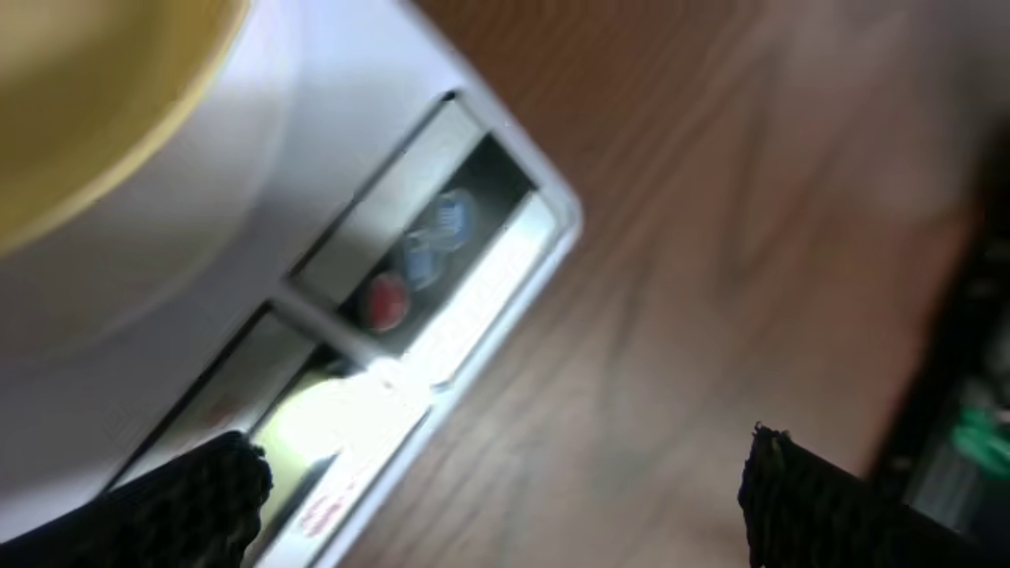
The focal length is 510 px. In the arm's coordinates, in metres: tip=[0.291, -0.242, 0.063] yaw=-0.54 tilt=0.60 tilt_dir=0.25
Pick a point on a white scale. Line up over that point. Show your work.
White scale: at (191, 330)
Where the gripper would land: (418, 393)
Error right in the image ≈ -0.055 m
Error up in the image ≈ 0.022 m
Image right, in the arm's axes = (cos(yaw), sin(yaw)) = (cos(-0.54), sin(-0.54)) = (0.858, -0.514)
Image up, in the arm's axes = (-sin(yaw), cos(yaw)) = (0.514, 0.858)
Move = error right * image right + error up * image up = -0.055 * (0.858, -0.514) + 0.022 * (0.514, 0.858) = (-0.036, 0.047) m
Target = tip + move = (0.291, -0.242) + (-0.036, 0.047) = (0.255, -0.195) m
Distance to move = sqrt((-0.036)^2 + 0.047^2) = 0.059 m
Lined up to begin with (within 0.02 m)? 0.059 >= 0.02, so no
